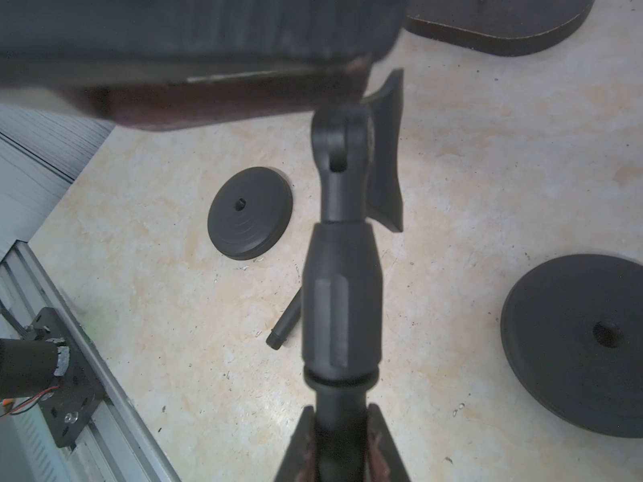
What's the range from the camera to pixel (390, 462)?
63 millimetres or so.
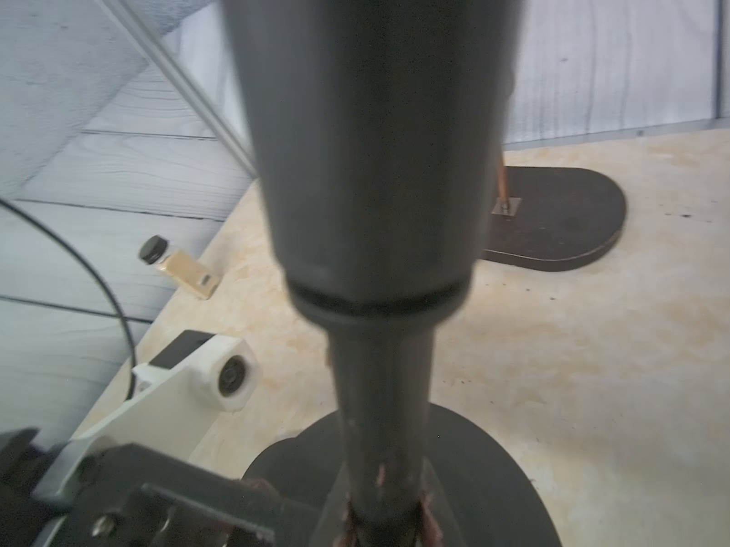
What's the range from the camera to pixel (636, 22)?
300 millimetres or so.
